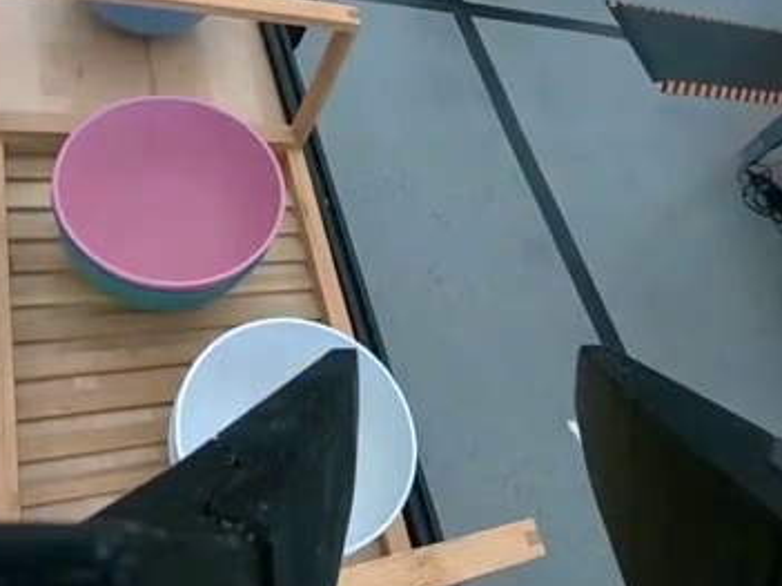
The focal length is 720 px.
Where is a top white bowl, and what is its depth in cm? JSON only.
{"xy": [266, 350], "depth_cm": 45.8}
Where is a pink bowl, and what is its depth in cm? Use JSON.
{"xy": [165, 181], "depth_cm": 52.2}
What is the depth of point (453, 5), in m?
2.399
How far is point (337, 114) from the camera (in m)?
1.906
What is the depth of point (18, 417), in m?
0.446
